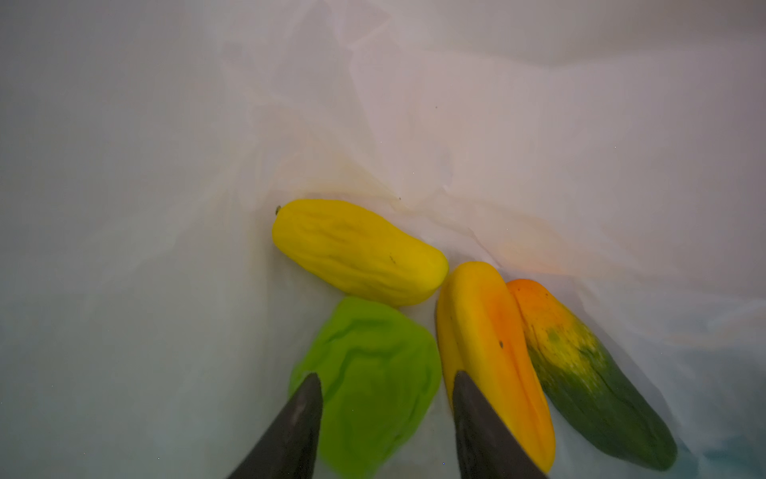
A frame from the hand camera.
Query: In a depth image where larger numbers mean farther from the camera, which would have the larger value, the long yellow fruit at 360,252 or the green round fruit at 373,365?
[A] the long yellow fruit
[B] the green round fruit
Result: A
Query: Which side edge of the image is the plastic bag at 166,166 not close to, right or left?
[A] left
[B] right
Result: B
